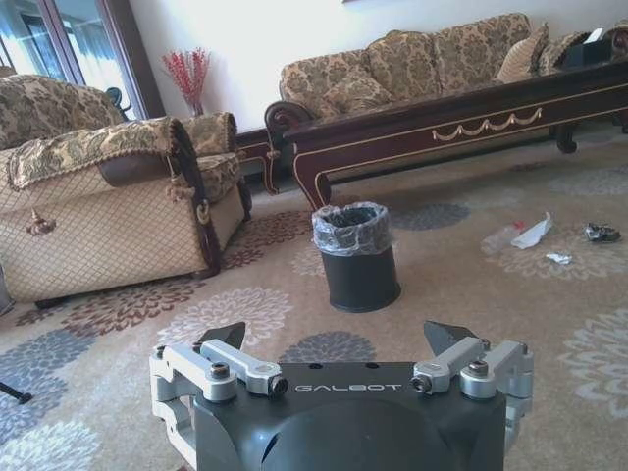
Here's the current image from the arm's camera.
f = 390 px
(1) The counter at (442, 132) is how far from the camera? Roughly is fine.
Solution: 65 inches.
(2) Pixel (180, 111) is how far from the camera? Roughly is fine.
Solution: 141 inches.
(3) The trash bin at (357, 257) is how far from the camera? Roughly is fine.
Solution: 42 inches.
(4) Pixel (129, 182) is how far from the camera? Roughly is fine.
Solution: 56 inches.
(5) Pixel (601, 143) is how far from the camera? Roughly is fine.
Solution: 95 inches.
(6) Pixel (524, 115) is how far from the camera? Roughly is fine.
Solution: 64 inches.
